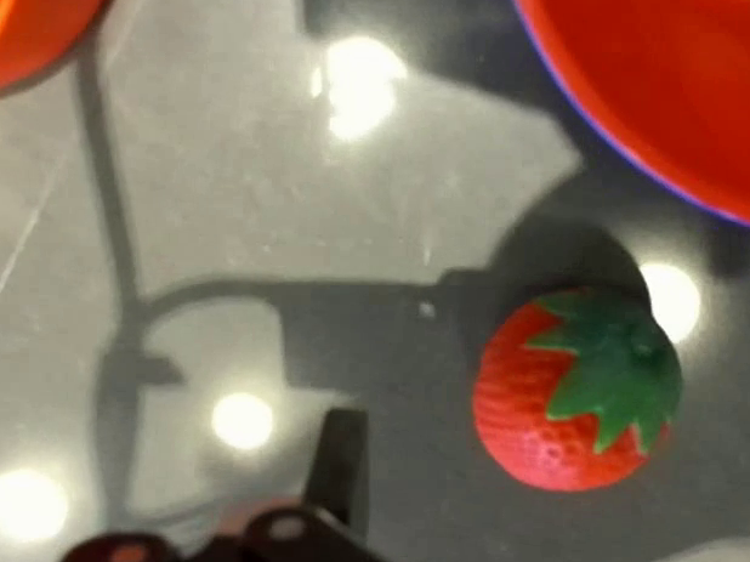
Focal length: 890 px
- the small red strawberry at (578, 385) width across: 4 cm
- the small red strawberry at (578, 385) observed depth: 18 cm
